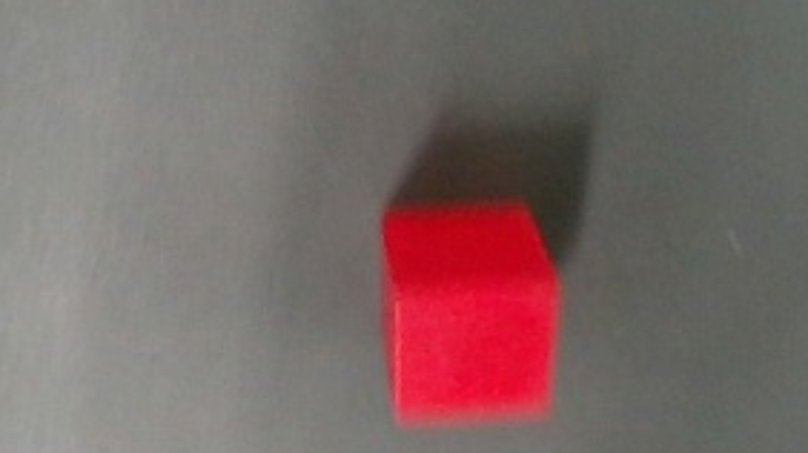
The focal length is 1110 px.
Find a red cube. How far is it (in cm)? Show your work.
Position in the image: (471, 282)
Edge pixels: (468, 205), (474, 420)
Span in pixels = √((474 - 468)² + (420 - 205)²) = 215 px
Actual span ≈ 5.0 cm
Depth = focal length · actual span / span in pixels = 1110 · 5.0 / 215 = 25.8 cm
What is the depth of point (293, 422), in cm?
29.3
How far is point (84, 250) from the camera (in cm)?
27.0
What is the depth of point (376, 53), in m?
0.24
